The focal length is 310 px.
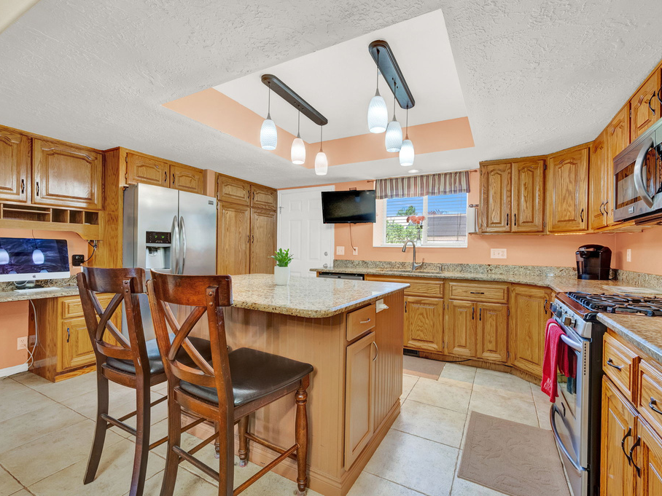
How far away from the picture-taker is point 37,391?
104 inches

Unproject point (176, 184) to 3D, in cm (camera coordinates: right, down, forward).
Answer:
(-182, -75, 372)

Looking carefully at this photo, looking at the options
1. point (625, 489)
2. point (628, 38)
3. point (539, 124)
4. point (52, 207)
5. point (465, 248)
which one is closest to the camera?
point (625, 489)

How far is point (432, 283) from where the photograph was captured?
3.43 meters

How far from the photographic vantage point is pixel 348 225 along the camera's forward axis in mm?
4723

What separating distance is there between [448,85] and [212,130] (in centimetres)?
204

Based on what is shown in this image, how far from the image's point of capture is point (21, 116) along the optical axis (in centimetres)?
248

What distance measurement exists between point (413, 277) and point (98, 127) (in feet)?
10.8

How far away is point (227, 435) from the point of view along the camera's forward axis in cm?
112

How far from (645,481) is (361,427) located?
112cm

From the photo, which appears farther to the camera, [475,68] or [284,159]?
[284,159]

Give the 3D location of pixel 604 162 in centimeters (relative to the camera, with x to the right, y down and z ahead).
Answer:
(216, -68, 244)

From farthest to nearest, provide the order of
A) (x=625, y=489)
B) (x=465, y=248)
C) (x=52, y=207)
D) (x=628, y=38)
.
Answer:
1. (x=465, y=248)
2. (x=52, y=207)
3. (x=628, y=38)
4. (x=625, y=489)

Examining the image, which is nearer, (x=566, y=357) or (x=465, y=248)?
(x=566, y=357)

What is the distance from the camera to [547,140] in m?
2.77

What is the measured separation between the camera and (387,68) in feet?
7.45

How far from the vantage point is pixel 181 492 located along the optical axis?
1516mm

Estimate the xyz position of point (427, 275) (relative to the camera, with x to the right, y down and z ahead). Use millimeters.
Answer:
(1066, 307, 3426)

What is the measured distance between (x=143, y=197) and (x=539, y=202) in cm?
405

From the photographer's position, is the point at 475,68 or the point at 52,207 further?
the point at 52,207

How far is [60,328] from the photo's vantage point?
9.34 ft

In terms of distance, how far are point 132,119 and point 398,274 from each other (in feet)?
9.57

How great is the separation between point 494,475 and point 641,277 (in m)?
1.97
